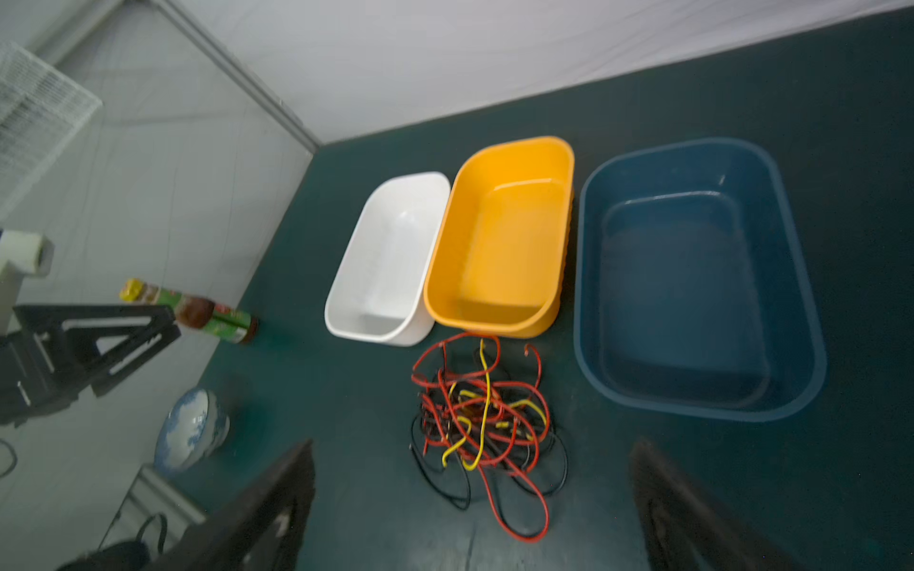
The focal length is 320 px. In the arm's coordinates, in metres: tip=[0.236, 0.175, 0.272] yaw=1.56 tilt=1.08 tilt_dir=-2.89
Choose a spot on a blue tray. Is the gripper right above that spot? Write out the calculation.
Blue tray: pixel (700, 334)
Where the gripper would land: (592, 474)
Offset right in the image ≈ 0.118 m
Offset up in the image ≈ 0.105 m
Image right, in the arm's axes = (cos(yaw), sin(yaw)) = (cos(1.56), sin(1.56)) = (0.011, 1.000)
Image up, in the arm's axes = (-sin(yaw), cos(yaw)) = (-1.000, 0.011)
Move = offset right * image right + offset up * image up = 0.118 * (0.011, 1.000) + 0.105 * (-1.000, 0.011) = (-0.104, 0.119) m
New position = tip + move = (0.236, 0.175) + (-0.104, 0.119) = (0.132, 0.294) m
Length of the move = sqrt((-0.104)^2 + 0.119^2) = 0.158 m
Lined up (within 0.02 m)? 0.158 >= 0.02, so no
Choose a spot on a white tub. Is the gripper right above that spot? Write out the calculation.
White tub: pixel (376, 310)
Where the gripper would land: (592, 474)
Offset right in the image ≈ -0.283 m
Offset up in the image ≈ 0.213 m
Image right, in the arm's axes = (cos(yaw), sin(yaw)) = (cos(1.56), sin(1.56)) = (0.011, 1.000)
Image up, in the arm's axes = (-sin(yaw), cos(yaw)) = (-1.000, 0.011)
Move = offset right * image right + offset up * image up = -0.283 * (0.011, 1.000) + 0.213 * (-1.000, 0.011) = (-0.216, -0.281) m
New position = tip + move = (0.236, 0.175) + (-0.216, -0.281) = (0.020, -0.106) m
Length of the move = sqrt((-0.216)^2 + (-0.281)^2) = 0.354 m
Lined up (within 0.02 m)? 0.354 >= 0.02, so no
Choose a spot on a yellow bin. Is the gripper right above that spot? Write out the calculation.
Yellow bin: pixel (493, 280)
Where the gripper would land: (592, 474)
Offset right in the image ≈ -0.085 m
Offset up in the image ≈ 0.212 m
Image right, in the arm's axes = (cos(yaw), sin(yaw)) = (cos(1.56), sin(1.56)) = (0.011, 1.000)
Image up, in the arm's axes = (-sin(yaw), cos(yaw)) = (-1.000, 0.011)
Move = offset right * image right + offset up * image up = -0.085 * (0.011, 1.000) + 0.212 * (-1.000, 0.011) = (-0.213, -0.083) m
New position = tip + move = (0.236, 0.175) + (-0.213, -0.083) = (0.023, 0.092) m
Length of the move = sqrt((-0.213)^2 + (-0.083)^2) = 0.229 m
Lined up (within 0.02 m)? 0.229 >= 0.02, so no
